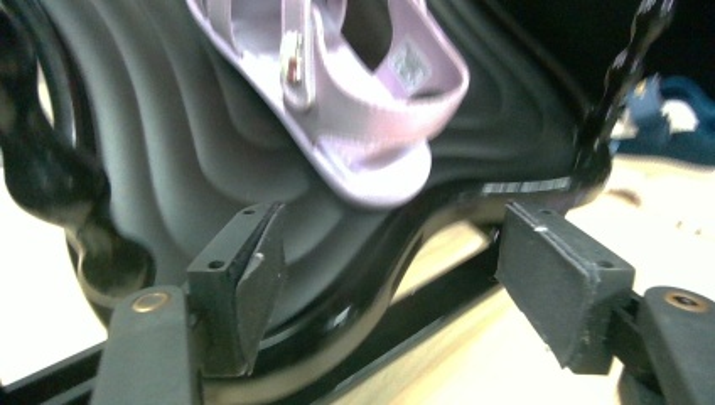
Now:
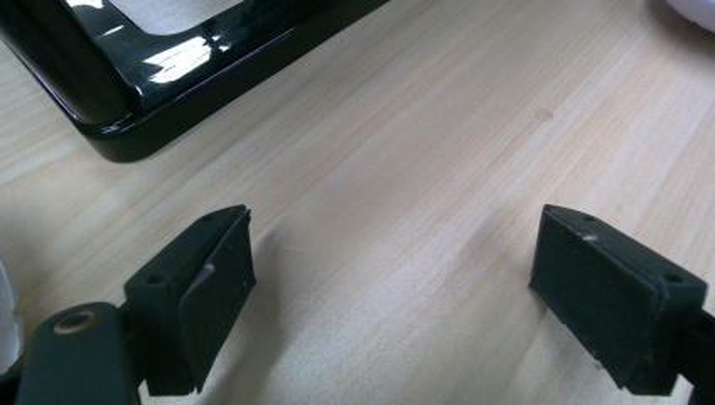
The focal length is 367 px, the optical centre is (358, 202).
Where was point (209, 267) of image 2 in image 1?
on the gripper
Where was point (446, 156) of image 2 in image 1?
out of view
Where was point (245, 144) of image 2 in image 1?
out of view
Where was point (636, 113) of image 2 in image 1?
out of view
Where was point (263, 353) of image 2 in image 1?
out of view
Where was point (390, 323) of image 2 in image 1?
out of view
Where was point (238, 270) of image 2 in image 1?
on the gripper
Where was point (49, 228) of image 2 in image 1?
out of view
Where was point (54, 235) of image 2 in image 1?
out of view
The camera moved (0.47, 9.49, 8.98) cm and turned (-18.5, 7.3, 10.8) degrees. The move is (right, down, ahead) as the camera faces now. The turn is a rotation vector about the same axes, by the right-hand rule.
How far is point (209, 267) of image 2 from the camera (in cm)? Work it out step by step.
In image 1: it moves with the camera, so can't triangulate
Depth by eye ≈ 6.9 cm
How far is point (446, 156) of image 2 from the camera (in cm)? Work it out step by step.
In image 1: out of view, so can't triangulate
Depth by eye ≈ 12.5 cm
